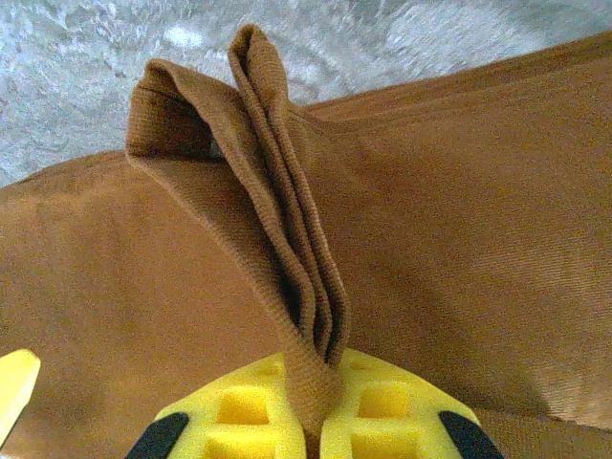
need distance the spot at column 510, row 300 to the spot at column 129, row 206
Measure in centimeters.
Roughly 23.2 centimeters in a straight line.
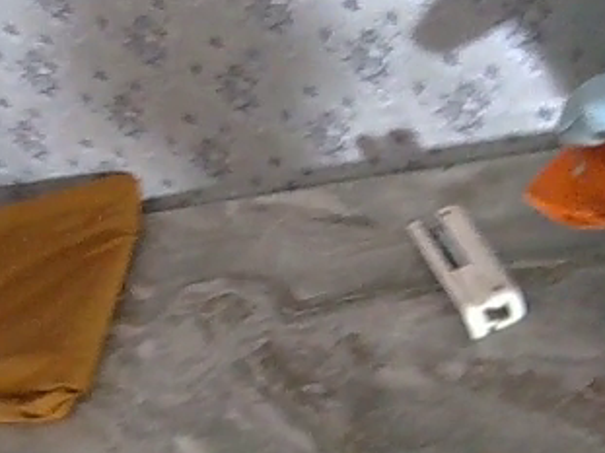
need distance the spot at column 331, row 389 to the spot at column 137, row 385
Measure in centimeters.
Roughly 16.3 centimeters in a straight line.
